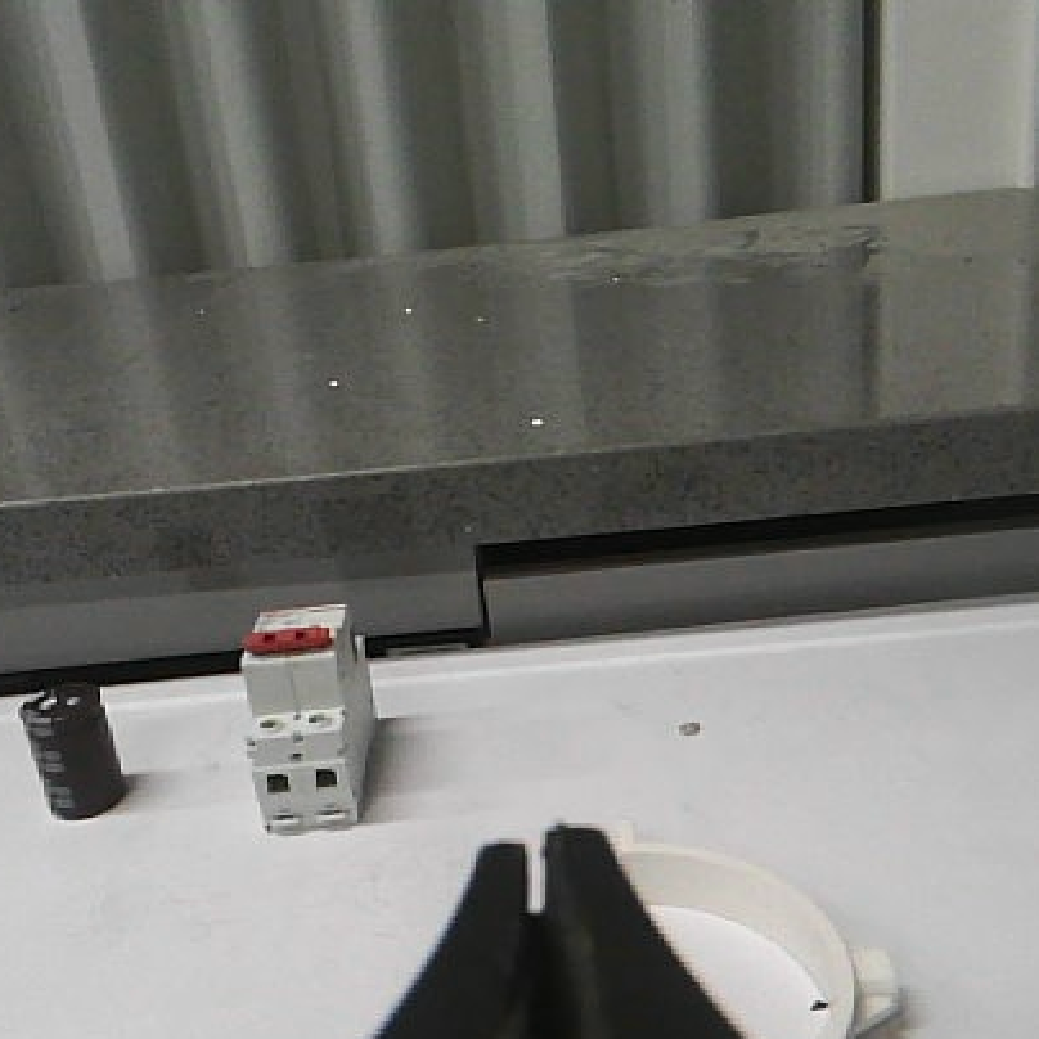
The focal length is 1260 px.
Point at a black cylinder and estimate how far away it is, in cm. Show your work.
Location: (68, 731)
Opposite edges: (54, 687), (94, 814)
Size in the image = √((94 - 54)² + (814 - 687)²) = 133 px
Actual size ≈ 5.3 cm
Depth = focal length × actual size / size in the image = 1260 × 5.3 / 133 = 50.2 cm
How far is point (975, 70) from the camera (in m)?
1.033
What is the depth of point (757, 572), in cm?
58.7
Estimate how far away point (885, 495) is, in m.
0.553
